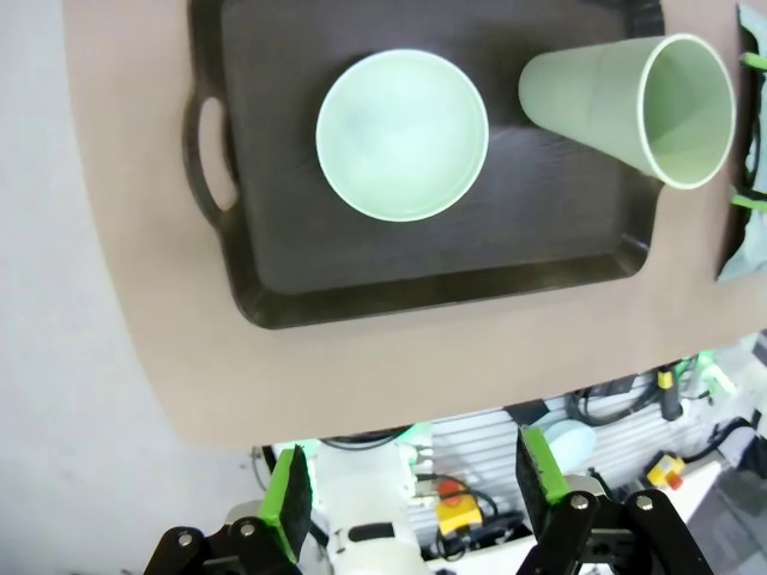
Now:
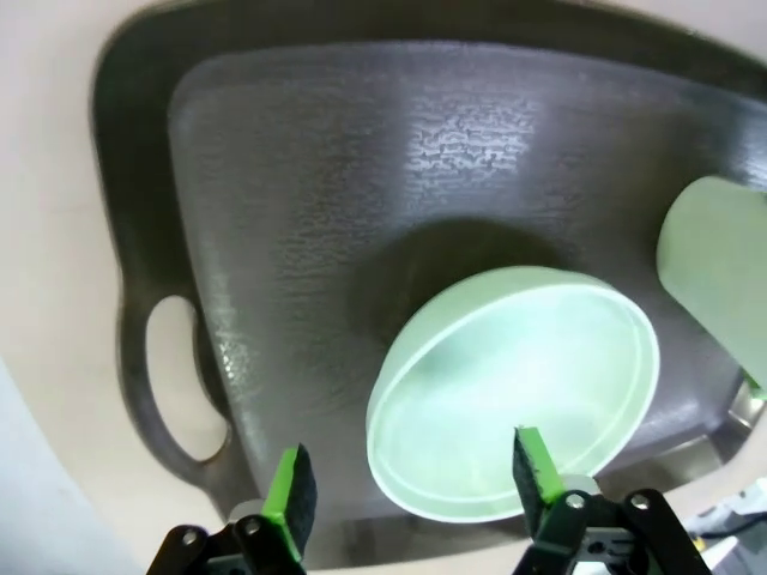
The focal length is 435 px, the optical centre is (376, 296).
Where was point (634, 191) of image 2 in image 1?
[454, 35]
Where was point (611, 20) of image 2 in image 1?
out of view
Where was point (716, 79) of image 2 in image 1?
out of view
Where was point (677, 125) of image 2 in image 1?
out of view
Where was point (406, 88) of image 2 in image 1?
out of view
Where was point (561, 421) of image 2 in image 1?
[428, 169]
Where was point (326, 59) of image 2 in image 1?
out of view
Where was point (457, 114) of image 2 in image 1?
out of view
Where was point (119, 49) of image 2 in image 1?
out of view
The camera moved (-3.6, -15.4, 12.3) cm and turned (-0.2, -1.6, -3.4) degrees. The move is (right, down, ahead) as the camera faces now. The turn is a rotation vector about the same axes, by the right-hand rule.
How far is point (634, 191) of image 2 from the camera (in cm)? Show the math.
Match in image 1: (454, 35)
Lens distortion: too large to triangulate
Depth ≈ 17.1 cm
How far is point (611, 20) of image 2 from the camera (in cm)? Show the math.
Match in image 1: out of view, so can't triangulate
Depth ≈ 12.9 cm
